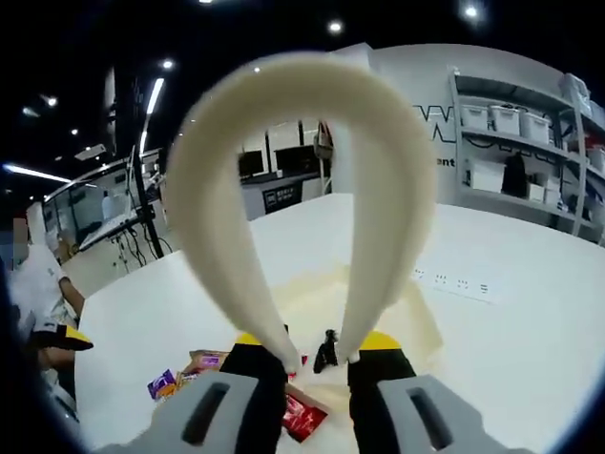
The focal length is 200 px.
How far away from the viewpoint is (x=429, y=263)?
32.7cm

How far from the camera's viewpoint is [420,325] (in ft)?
0.581

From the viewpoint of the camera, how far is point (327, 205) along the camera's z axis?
0.815m

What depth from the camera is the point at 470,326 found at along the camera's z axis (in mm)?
167

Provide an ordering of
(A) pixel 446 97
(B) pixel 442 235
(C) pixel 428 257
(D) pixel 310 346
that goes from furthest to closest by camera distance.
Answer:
(A) pixel 446 97, (B) pixel 442 235, (C) pixel 428 257, (D) pixel 310 346

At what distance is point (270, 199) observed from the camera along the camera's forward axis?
2178 mm

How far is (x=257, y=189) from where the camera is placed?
2107mm

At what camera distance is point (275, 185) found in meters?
2.192

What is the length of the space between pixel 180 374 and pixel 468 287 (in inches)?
16.82

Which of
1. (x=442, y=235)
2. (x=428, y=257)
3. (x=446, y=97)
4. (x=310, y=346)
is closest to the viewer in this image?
(x=310, y=346)

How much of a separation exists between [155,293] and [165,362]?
0.198 m

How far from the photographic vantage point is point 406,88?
1822 millimetres

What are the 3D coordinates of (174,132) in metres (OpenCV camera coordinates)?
(-2.695, -1.992, 3.223)

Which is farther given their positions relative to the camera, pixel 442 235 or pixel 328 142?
pixel 328 142

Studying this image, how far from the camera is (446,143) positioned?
1779mm

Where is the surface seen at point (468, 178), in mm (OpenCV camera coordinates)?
(1710, -531, 1528)

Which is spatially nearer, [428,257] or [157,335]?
[157,335]

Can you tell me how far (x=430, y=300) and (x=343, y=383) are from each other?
18.7 centimetres

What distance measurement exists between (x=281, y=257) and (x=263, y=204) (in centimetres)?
176.9

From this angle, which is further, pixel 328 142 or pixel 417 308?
pixel 328 142

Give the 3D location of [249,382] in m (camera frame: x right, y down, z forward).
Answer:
(-0.018, 0.050, 0.049)

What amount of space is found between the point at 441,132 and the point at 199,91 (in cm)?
410.4

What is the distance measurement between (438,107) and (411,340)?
2.632m
